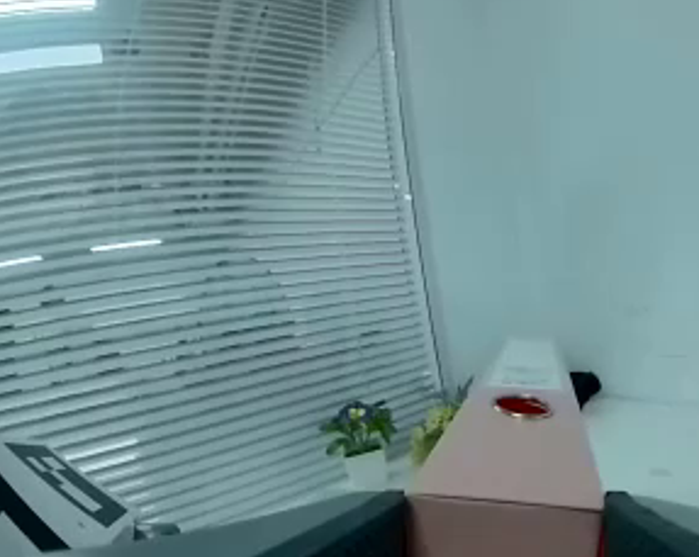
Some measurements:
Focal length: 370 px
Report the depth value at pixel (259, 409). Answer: 25.7 inches
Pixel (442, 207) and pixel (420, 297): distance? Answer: 8.2 inches
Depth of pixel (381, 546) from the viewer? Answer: 3.1 inches
